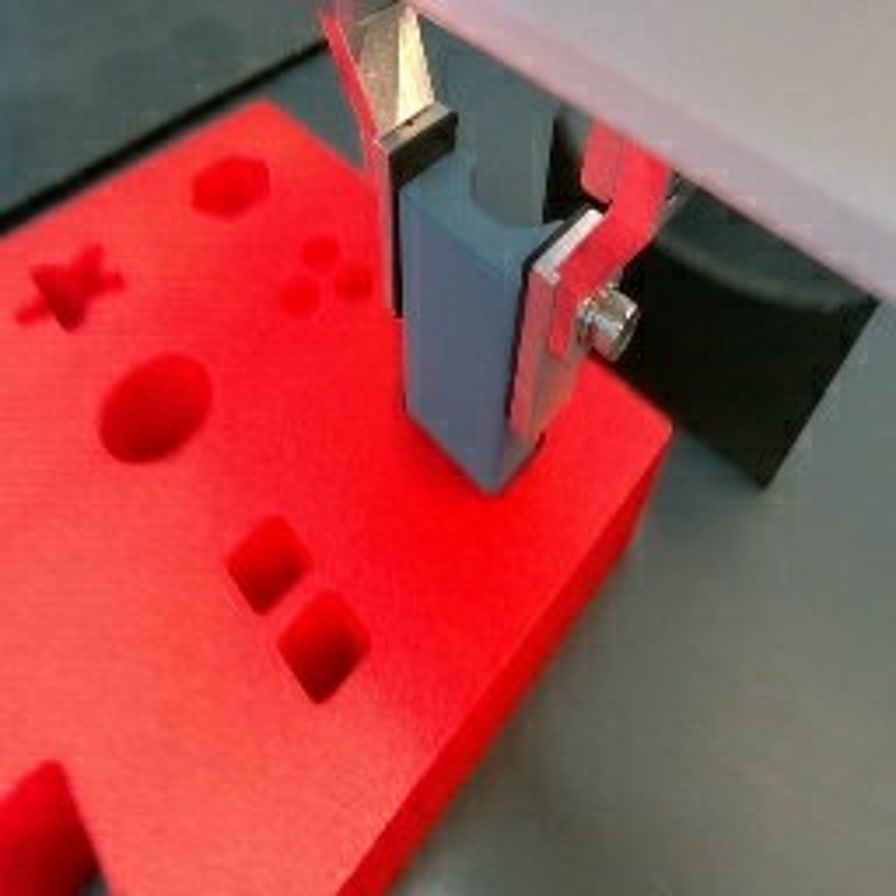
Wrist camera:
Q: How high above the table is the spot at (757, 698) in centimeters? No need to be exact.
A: 0cm.
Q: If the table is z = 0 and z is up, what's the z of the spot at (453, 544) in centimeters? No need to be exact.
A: 5cm.
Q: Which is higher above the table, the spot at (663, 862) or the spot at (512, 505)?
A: The spot at (512, 505).
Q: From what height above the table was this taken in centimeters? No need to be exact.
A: 18cm.
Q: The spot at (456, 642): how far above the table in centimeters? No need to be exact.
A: 5cm.
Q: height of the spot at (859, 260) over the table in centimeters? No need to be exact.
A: 14cm.
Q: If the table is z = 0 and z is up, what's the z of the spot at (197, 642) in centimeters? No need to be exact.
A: 5cm.
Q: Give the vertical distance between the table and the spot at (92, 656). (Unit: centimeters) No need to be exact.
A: 5cm.
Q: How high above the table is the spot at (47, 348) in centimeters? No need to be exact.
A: 5cm.
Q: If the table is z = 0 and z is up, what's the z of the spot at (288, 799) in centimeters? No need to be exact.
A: 5cm.
